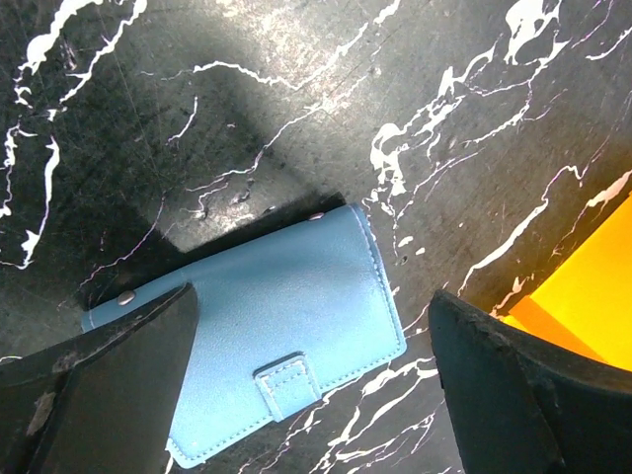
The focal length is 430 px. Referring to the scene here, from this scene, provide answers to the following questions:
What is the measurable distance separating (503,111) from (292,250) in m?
0.103

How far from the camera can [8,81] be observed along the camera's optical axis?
107 millimetres

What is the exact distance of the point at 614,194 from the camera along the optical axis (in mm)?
231

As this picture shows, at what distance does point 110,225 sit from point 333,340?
0.086 meters

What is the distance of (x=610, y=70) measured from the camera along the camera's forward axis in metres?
0.184

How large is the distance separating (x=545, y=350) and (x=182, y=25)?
0.120 meters

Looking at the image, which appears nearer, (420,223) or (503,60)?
(503,60)

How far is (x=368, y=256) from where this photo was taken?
0.155 m

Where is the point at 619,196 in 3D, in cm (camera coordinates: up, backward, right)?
(2.3, -23.4, 16.8)

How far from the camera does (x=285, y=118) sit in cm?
14.0

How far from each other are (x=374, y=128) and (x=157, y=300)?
94 mm

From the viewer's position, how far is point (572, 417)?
2.48 inches

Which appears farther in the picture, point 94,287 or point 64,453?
point 94,287

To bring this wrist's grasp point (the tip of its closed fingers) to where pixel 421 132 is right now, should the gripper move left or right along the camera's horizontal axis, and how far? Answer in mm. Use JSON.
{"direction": "right", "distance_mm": 43}

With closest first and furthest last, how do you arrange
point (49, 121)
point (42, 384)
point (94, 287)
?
point (42, 384), point (49, 121), point (94, 287)

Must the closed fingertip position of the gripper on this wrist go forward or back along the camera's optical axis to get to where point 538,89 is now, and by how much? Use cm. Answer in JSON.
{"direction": "forward", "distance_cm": 2.5}

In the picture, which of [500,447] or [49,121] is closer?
[500,447]

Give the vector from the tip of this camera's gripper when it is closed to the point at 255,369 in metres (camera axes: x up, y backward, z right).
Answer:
(-0.029, -0.005, -0.019)

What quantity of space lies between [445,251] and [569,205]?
0.076 meters

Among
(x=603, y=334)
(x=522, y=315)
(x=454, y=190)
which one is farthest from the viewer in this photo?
(x=522, y=315)

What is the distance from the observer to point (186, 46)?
119 mm

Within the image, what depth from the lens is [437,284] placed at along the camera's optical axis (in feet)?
0.700

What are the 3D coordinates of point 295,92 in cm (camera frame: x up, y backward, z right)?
(4.6, -13.7, -0.6)

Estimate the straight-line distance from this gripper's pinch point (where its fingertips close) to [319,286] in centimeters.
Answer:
0.5

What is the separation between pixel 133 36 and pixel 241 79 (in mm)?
31

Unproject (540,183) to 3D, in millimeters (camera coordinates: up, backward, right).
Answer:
(26, -204, 108)

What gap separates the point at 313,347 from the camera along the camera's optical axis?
157mm
